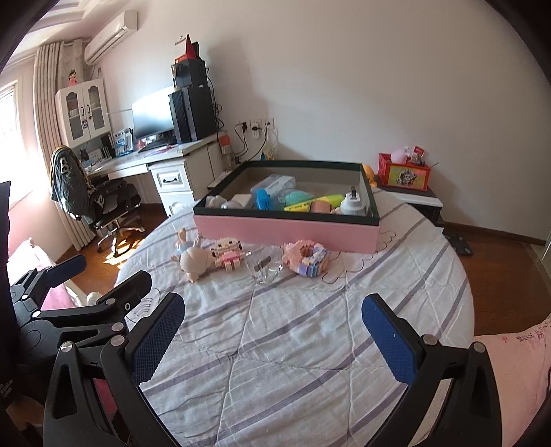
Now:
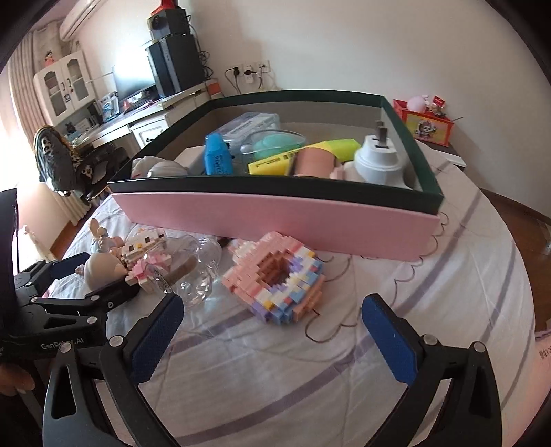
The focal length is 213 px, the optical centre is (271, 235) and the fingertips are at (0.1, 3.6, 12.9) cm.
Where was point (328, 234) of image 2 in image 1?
[329, 239]
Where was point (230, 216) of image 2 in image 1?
[280, 230]
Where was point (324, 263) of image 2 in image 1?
[328, 251]
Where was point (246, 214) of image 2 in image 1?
[289, 229]
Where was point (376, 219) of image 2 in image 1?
[350, 230]
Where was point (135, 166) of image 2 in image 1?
[210, 201]
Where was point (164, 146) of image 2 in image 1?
[221, 190]
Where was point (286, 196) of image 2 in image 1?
[310, 220]
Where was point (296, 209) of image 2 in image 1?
[314, 226]
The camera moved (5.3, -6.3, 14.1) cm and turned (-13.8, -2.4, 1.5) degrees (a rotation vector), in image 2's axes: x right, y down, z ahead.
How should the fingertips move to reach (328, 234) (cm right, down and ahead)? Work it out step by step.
In image 1: (329, 239)
Lens distortion: small
With the camera's turn undone = (329, 239) rotated by (13.8, 2.4, -1.5) degrees = (340, 185)
Shift in y = 185 - 234 = -49 px
Pixels from centre = 185 - 235 = -50 px
Depth = (focal length * move down - pixels from centre * move ahead) / shift = (213 * (-6.3) - (-50) * 14.1) / (-49) = (-1341.9 - (-705)) / (-49) = -636.9 / (-49) = 13.0 cm
Right of the camera = (x - centre x) * depth / focal length = (328 - 271) * 13.0 / 213 = 3.5 cm
Down from the camera = (y - centre y) * depth / focal length = (234 - 235) * 13.0 / 213 = -0.1 cm
Offset = (right, down, depth) - fingertips = (3.5, -0.1, 13.0) - (0.1, 3.6, 12.9) = (3.4, -3.7, 0.1) cm
If I closed now, would that point be between the fingertips? no
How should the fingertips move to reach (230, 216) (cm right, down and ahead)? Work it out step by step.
In image 1: (280, 230)
Lens distortion: small
With the camera's turn undone = (280, 230) rotated by (13.8, 2.4, -1.5) degrees = (289, 177)
Shift in x = 289 - 230 = 59 px
Pixels from centre = 289 - 271 = 18 px
Depth = (focal length * move right - pixels from centre * move ahead) / shift = (213 * 5.3 - 18 * 14.1) / 59 = (1128.9 - 253.8) / 59 = 875.1 / 59 = 14.8 cm
Right of the camera = (x - centre x) * depth / focal length = (230 - 271) * 14.8 / 213 = -2.8 cm
Down from the camera = (y - centre y) * depth / focal length = (216 - 235) * 14.8 / 213 = -1.3 cm
Offset = (right, down, depth) - fingertips = (-2.8, -1.3, 14.8) - (0.1, 3.6, 12.9) = (-2.9, -4.9, 1.9) cm
If I closed now, would that point be between the fingertips? no
